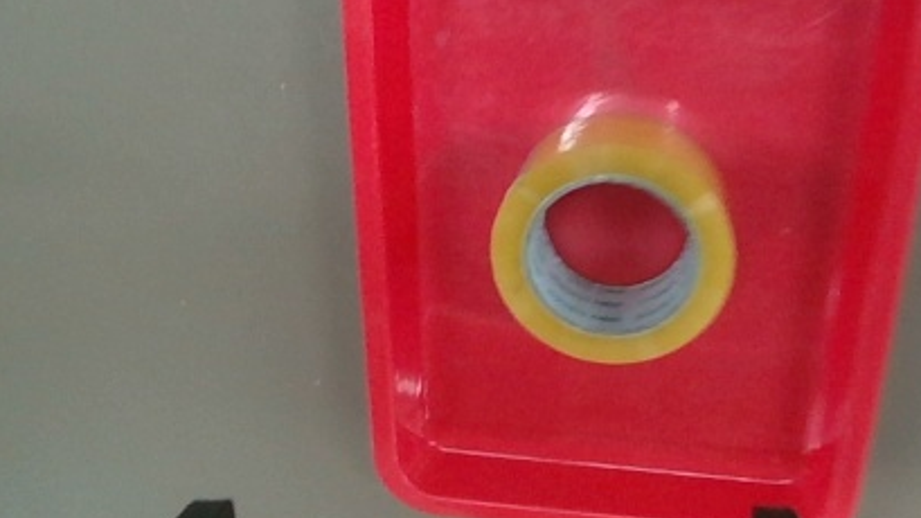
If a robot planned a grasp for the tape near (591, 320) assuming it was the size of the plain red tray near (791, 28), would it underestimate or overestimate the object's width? overestimate
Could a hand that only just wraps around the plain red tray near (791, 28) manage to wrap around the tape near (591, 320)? yes
